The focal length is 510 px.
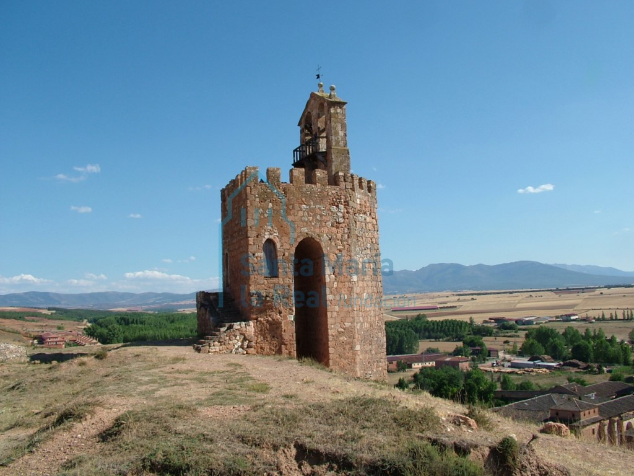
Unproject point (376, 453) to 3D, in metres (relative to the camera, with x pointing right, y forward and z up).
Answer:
(0.73, 6.20, -2.64)

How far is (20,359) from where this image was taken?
16500 mm

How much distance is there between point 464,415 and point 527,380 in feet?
203

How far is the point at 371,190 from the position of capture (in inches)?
644

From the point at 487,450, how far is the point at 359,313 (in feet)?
27.8

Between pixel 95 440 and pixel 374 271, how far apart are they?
10502 mm

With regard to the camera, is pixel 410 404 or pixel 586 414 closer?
pixel 410 404

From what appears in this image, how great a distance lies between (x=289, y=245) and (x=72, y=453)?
874 centimetres

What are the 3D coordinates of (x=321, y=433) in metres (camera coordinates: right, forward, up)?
(0.06, 6.68, -2.58)

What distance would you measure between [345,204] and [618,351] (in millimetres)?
75022

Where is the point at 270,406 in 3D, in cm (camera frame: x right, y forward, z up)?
(-72, 788, -262)

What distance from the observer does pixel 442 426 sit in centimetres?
731

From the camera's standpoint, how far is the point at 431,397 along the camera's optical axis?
1029 cm

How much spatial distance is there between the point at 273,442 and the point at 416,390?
561 cm

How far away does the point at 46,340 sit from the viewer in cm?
3328

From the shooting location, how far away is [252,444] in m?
6.27

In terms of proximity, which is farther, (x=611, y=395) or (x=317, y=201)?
(x=611, y=395)

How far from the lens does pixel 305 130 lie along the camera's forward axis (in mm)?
18516

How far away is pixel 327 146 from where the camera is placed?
16.2 m

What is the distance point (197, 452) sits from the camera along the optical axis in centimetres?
591

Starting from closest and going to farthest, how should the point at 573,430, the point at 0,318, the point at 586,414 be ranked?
1. the point at 573,430
2. the point at 586,414
3. the point at 0,318

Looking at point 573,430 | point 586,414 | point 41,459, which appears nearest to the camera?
point 41,459
